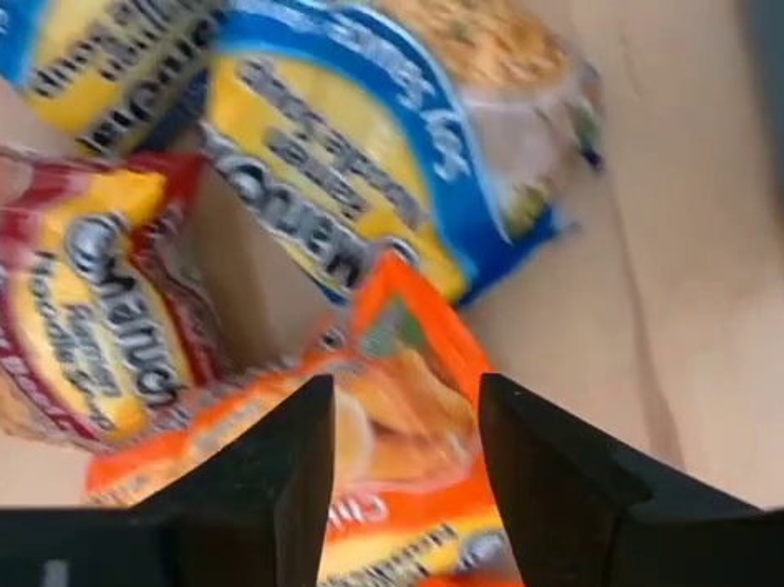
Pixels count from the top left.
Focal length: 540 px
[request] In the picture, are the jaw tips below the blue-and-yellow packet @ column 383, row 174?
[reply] Yes.
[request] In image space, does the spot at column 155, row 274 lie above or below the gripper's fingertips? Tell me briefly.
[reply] In the image, the spot at column 155, row 274 is above the gripper's fingertips.
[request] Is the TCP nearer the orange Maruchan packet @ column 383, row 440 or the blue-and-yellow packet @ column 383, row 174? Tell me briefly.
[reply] the orange Maruchan packet
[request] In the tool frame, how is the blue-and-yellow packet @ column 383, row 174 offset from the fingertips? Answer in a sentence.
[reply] The TCP reaches the blue-and-yellow packet @ column 383, row 174 after a tool-frame translation of 0.005 m to the left, 0.037 m up and 0.051 m forward.
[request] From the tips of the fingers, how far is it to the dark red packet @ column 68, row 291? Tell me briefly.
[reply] Looks like 0.107 m.
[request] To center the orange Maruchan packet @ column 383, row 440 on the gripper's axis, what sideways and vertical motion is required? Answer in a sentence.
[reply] Move 0.005 m to the left and 0.029 m down.
